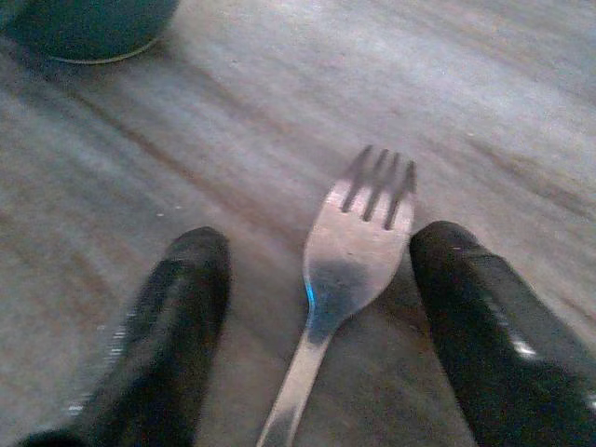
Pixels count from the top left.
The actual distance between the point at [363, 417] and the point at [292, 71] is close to 11.8 centimetres.
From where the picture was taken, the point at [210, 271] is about 8.3 centimetres away.
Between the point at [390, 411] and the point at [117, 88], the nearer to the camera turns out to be the point at [390, 411].
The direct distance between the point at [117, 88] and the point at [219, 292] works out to 8.7 centimetres.
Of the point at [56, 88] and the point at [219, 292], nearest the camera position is the point at [219, 292].
